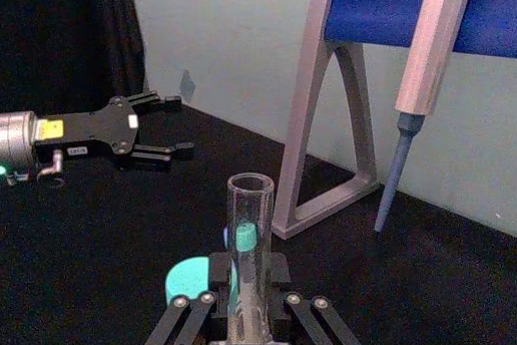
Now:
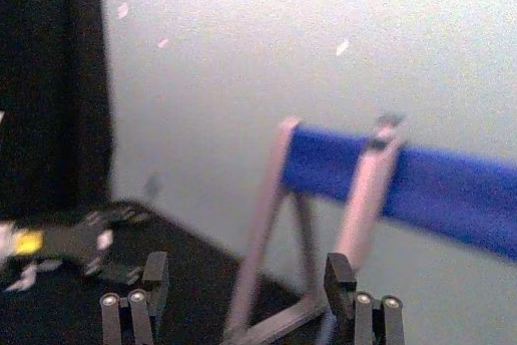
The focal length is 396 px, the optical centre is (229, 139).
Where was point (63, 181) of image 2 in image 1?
[97, 87]
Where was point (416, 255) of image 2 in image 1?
[491, 111]
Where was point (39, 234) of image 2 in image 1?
[61, 119]
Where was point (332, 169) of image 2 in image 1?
[388, 6]
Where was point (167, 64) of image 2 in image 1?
out of view
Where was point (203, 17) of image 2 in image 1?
out of view
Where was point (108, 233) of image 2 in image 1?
[135, 113]
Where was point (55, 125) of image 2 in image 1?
[79, 29]
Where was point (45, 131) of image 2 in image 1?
[70, 37]
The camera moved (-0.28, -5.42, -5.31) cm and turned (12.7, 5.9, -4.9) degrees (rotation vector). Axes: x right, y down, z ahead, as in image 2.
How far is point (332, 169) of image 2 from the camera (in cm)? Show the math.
In image 1: (388, 6)
Lens distortion: small
Corrected for the turn = (388, 6) rotated by (-12.7, -5.9, 4.9) degrees = (343, 112)
Shift in y = 112 - 169 = -57 px
Pixels from centre = 112 - 139 = -27 px
Depth = (focal length · move down - pixels from centre · move ahead) / shift = (396 · (-5.42) - (-27) · (-5.31)) / (-57) = (-2146.32 - 143.37) / (-57) = -2289.69 / (-57) = 40.2 cm
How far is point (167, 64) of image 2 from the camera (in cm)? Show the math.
In image 1: out of view, so can't triangulate
Depth by eye ≈ 81.4 cm
